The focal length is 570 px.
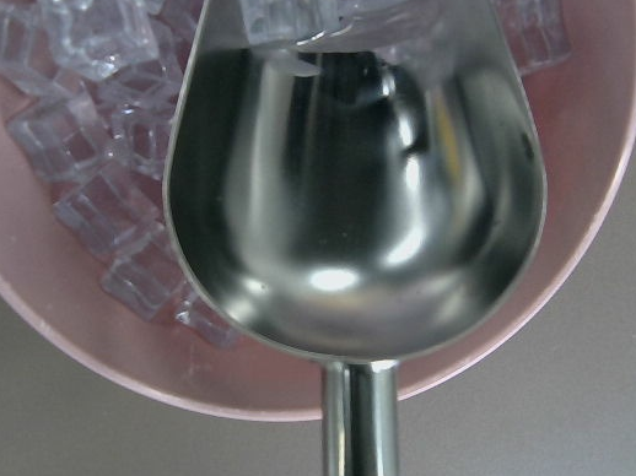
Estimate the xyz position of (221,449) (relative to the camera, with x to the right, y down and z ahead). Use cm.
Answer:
(-4.7, 10.4, 27.6)

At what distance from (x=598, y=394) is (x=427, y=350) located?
0.206 metres

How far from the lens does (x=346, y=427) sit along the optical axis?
11.0 cm

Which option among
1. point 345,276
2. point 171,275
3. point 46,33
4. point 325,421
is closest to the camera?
point 325,421

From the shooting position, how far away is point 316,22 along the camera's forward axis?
0.548 feet

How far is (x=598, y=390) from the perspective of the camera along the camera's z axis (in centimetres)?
29.3

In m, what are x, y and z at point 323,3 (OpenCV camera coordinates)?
(0.002, -0.069, 0.167)

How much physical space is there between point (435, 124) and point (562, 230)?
60 millimetres

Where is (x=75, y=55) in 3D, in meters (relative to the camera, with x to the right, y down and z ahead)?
(-0.074, -0.056, 0.172)

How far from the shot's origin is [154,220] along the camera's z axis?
0.643ft

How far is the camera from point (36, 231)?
17.8 centimetres

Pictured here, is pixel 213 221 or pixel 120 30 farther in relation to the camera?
pixel 120 30

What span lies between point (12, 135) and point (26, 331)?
114mm

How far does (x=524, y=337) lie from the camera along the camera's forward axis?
283mm

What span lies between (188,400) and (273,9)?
11.8 centimetres

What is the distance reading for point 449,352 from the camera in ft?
0.578

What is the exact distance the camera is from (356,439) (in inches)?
4.26

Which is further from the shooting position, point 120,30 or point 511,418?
point 511,418

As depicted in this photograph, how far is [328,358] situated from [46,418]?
7.93 inches

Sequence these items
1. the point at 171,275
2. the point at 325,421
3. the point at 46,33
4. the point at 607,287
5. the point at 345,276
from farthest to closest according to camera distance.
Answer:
the point at 607,287 → the point at 171,275 → the point at 46,33 → the point at 345,276 → the point at 325,421

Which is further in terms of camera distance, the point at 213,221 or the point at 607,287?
the point at 607,287

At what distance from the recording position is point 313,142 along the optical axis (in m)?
0.154
